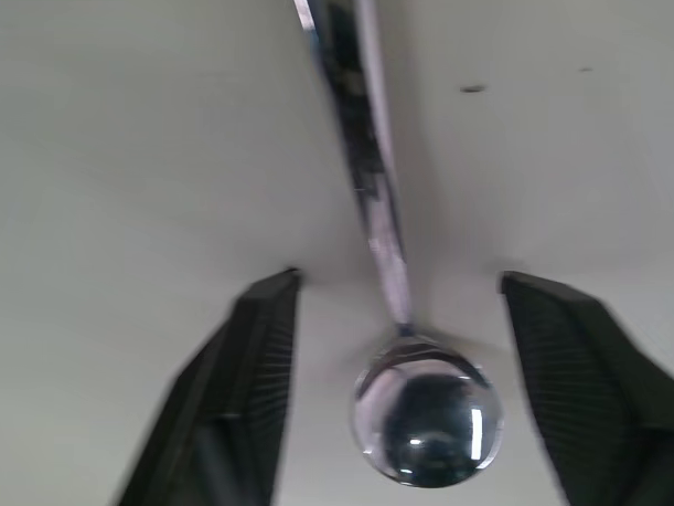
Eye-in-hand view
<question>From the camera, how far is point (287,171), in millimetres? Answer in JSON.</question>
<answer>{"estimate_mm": 82}</answer>
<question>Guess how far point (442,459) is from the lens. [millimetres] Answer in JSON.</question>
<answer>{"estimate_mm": 95}</answer>
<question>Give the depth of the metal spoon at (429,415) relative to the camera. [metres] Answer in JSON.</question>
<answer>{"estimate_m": 0.099}</answer>
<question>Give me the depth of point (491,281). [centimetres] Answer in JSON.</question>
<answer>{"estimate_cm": 10.5}</answer>
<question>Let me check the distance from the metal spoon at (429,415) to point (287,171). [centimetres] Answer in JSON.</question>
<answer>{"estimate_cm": 6.3}</answer>
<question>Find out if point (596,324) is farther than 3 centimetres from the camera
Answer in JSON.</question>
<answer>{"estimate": true}</answer>
